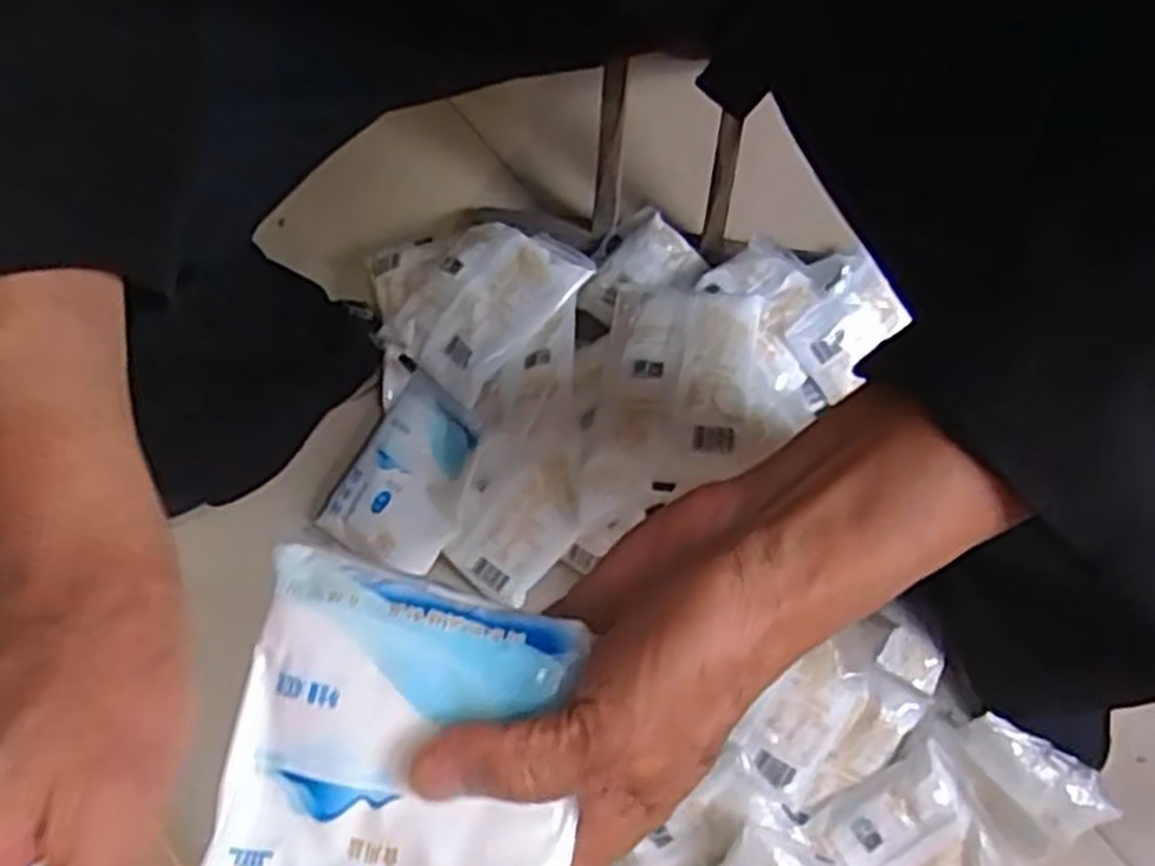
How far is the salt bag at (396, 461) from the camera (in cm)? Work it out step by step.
Endpoints: (463, 407), (361, 556)
Actual size ≈ 14.4 cm
Size in pixels = sqrt((463 - 361)^2 + (556 - 407)^2) = 181 px
Focal length ≈ 940 px
Distance from the camera = focal length * actual size / size in pixels = 940 * 14.4 / 181 = 74.8 cm
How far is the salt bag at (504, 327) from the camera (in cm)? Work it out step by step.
Endpoints: (549, 239), (428, 376)
Actual size ≈ 15.0 cm
Size in pixels = sqrt((549 - 428)^2 + (376 - 239)^2) = 183 px
Distance from the camera = focal length * actual size / size in pixels = 940 * 15.0 / 183 = 77.0 cm
